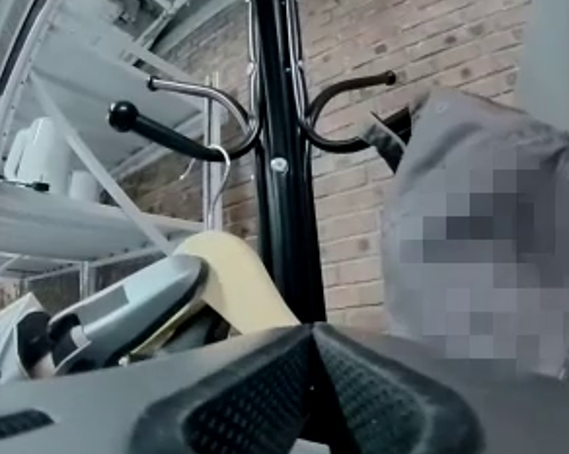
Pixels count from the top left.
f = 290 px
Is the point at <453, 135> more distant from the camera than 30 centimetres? nope
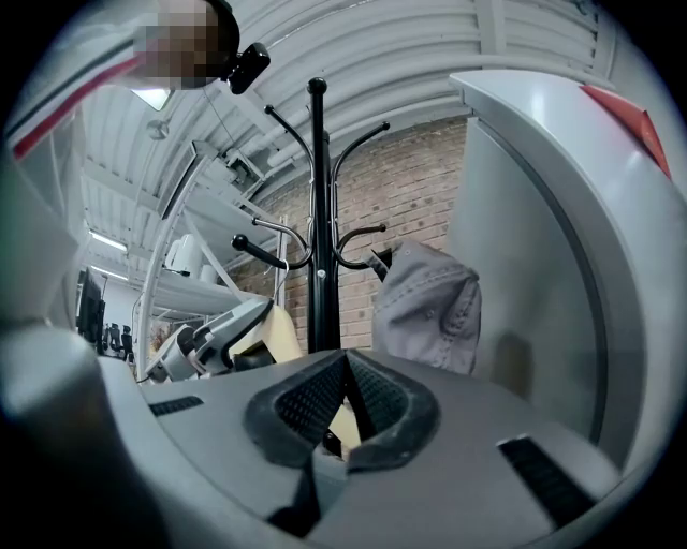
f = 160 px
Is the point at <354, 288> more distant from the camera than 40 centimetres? yep
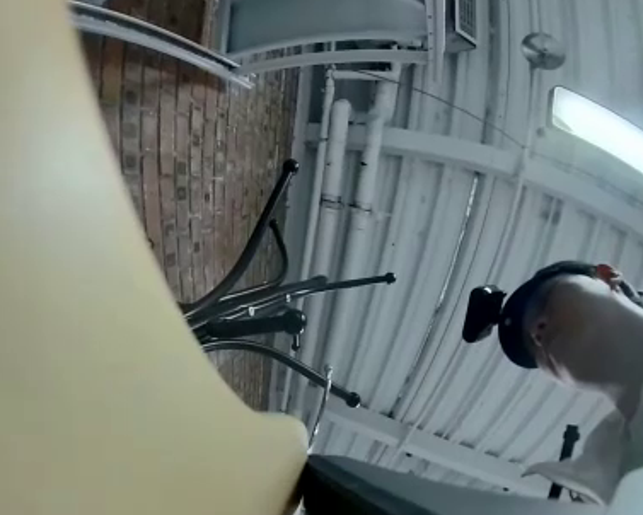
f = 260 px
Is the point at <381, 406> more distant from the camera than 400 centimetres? nope
